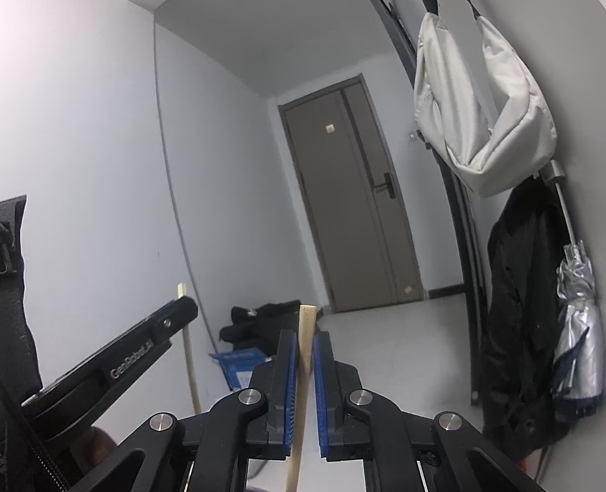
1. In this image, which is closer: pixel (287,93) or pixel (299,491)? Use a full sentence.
Looking at pixel (287,93) and pixel (299,491), what sits nearer the lens is pixel (299,491).
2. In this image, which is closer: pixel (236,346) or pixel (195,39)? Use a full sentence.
Looking at pixel (236,346) and pixel (195,39), what sits nearer the lens is pixel (236,346).
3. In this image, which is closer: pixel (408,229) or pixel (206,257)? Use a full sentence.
Looking at pixel (408,229) and pixel (206,257), what sits nearer the lens is pixel (206,257).
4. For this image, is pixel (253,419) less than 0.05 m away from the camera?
No.
